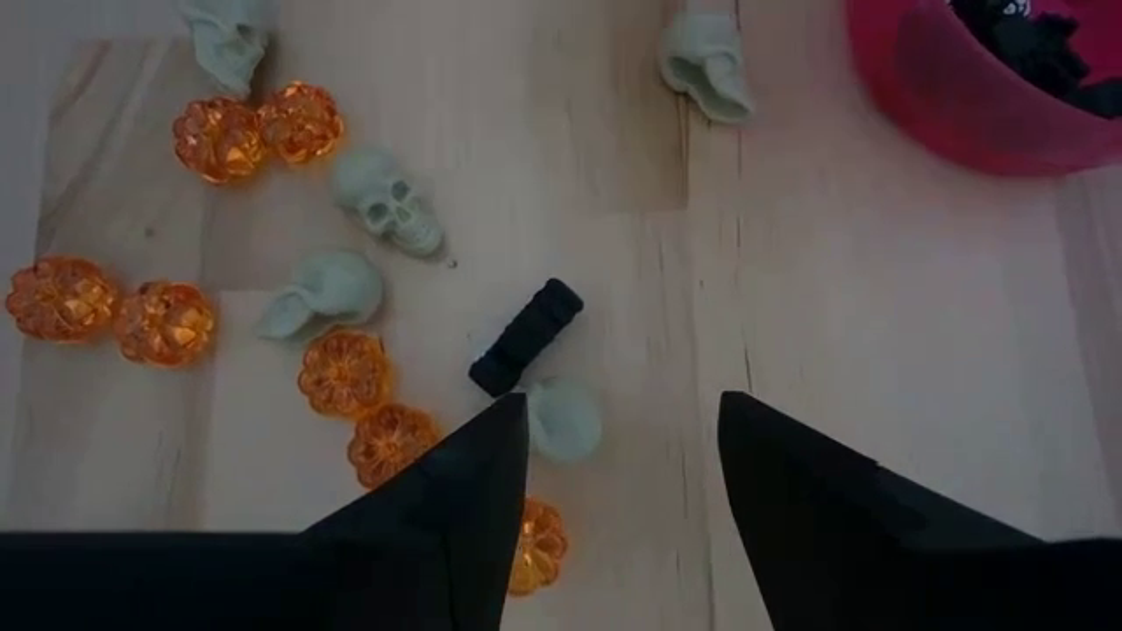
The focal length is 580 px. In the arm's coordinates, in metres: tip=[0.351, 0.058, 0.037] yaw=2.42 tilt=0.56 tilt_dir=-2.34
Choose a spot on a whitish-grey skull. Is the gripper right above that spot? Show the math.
Whitish-grey skull: pixel (372, 186)
Going straight down, the gripper lands at: (606, 419)
Offset right in the image ≈ -0.061 m
Offset up in the image ≈ 0.058 m
Image right, in the arm's axes = (cos(yaw), sin(yaw)) = (cos(2.42), sin(2.42)) = (-0.751, 0.661)
Image up, in the arm's axes = (-sin(yaw), cos(yaw)) = (-0.661, -0.751)
Move = offset right × image right + offset up × image up = -0.061 × (-0.751, 0.661) + 0.058 × (-0.661, -0.751) = (0.007, -0.084) m
Goal = tip + move = (0.351, 0.058) + (0.007, -0.084) = (0.358, -0.026) m
Distance to move = √(0.007² + (-0.084)²) = 0.084 m
Lined up (within 0.02 m)? 0.084 ≥ 0.02, so no
